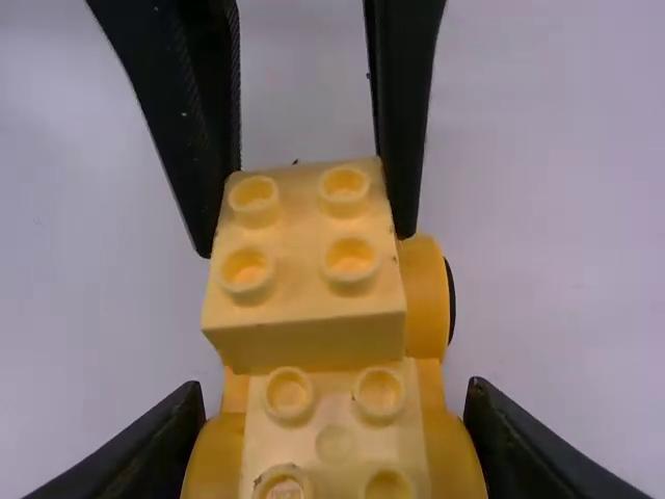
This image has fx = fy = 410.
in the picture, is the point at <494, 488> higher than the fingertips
no

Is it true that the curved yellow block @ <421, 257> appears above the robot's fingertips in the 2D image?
yes

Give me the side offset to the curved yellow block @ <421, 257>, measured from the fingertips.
0.020 m right

